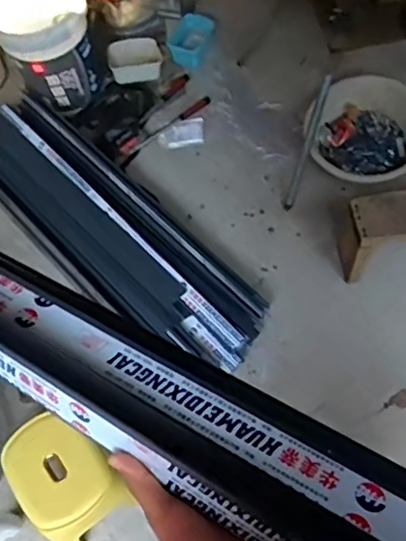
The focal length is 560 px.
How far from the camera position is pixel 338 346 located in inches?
63.63

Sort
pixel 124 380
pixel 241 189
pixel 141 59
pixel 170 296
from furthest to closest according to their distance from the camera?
pixel 141 59, pixel 241 189, pixel 170 296, pixel 124 380

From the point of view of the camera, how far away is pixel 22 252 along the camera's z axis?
183.7cm

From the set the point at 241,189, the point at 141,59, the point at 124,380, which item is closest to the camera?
the point at 124,380

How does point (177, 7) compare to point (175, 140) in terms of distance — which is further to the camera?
point (177, 7)

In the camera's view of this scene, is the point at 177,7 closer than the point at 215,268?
No

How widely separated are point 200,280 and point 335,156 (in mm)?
646

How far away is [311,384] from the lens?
1.556 m

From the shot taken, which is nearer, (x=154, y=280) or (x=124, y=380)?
(x=124, y=380)

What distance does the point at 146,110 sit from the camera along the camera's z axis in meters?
2.088

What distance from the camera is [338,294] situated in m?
1.668

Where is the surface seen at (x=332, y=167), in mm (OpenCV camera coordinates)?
(413, -323, 1808)

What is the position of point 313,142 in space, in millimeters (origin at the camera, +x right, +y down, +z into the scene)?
(363, -414, 1873)

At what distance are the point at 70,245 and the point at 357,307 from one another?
886 millimetres

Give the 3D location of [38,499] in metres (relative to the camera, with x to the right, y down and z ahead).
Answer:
(-0.396, 0.555, 1.338)

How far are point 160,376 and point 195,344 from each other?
1.075 m

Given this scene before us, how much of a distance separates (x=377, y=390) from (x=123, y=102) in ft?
4.361

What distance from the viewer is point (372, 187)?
6.038 feet

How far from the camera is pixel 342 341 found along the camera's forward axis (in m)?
1.625

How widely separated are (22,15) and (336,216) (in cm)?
137.9

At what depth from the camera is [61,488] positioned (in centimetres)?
135.7

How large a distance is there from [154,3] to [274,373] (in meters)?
1.526

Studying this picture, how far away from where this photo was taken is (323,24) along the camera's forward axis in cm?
162.2
